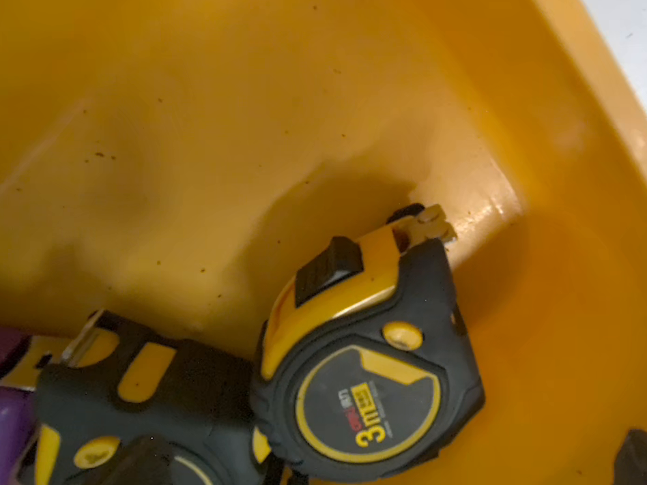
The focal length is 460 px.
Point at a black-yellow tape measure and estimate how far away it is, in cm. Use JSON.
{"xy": [367, 389], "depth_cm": 12.0}
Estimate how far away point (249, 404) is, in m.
0.13
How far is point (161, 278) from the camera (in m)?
0.14
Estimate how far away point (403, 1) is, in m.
0.12
